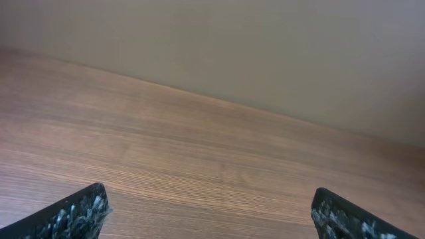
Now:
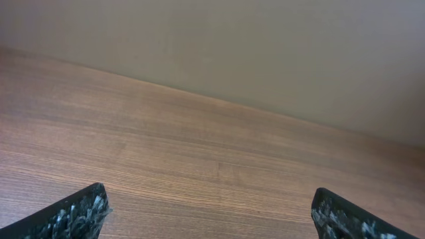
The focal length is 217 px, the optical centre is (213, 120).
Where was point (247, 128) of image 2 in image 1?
[249, 129]
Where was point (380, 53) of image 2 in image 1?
[384, 55]
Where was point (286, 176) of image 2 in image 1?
[289, 178]
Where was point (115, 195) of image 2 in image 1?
[118, 195]
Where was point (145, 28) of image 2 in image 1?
[149, 29]
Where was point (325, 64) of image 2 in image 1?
[328, 65]
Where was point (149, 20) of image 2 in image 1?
[152, 21]
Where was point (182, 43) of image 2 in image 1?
[186, 44]
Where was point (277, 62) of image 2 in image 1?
[280, 63]
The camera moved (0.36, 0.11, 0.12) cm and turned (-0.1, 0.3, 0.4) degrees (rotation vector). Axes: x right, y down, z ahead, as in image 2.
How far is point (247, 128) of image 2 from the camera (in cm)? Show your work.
Same point in image 1: (249, 129)
Lens distortion: small
Without the rotation = (249, 129) rotated by (0.1, -0.3, -0.4) degrees = (248, 128)
Shift in x = 248 - 247 = 1 px, too small to triangulate
Depth by eye ~ 52.9 cm
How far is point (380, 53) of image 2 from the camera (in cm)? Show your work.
Same point in image 1: (384, 55)
Lens distortion: small
Without the rotation = (384, 55) rotated by (0.1, -0.3, -0.4) degrees = (382, 54)
Shift in x = 382 - 380 = 2 px, too small to triangulate
Depth by eye ~ 60.0 cm
